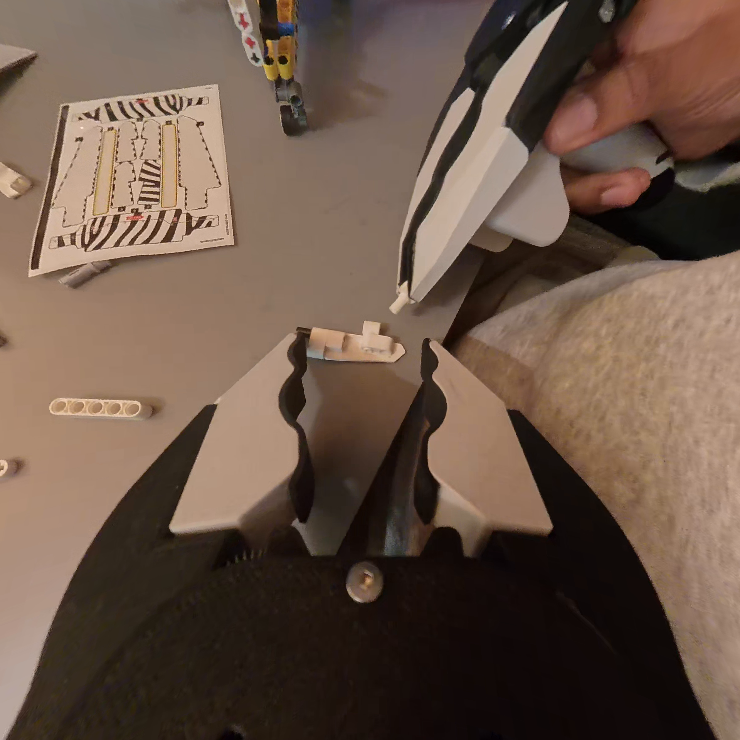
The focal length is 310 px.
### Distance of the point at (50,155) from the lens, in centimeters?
19.5cm.

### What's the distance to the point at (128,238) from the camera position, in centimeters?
16.9cm.

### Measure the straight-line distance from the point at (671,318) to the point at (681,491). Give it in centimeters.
7.1cm.

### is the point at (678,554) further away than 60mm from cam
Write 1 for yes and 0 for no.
1

